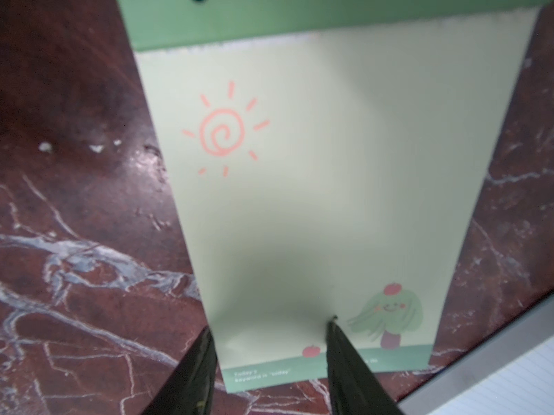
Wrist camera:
Question: I need the actual distance from the point at (73,186) to the point at (505,190), not the on-screen one.
Answer: 15.7 centimetres

Question: Less than 3.9 centimetres between the lens and the point at (134,89)? Write 1 for yes and 0 for no.
Answer: 0

Question: How far apart, point to point, are the point at (119,195) and the point at (73,93)?
Answer: 3.0 centimetres

Question: Could you figure out which of the point at (94,103) and the point at (505,190) is farther away?
Answer: The point at (505,190)

Question: How far from the camera would you say the point at (119,195) is?
Answer: 7.8 centimetres

Question: What is the distance between the point at (134,89) and the point at (101,99), measured point to point?
Answer: 1.0 centimetres

Question: What distance is the point at (101,99) from the camera at?
Answer: 6.6 centimetres

Question: does the camera sit more than 10 centimetres from the point at (73,93)
Write 1 for yes and 0 for no.
Answer: 0

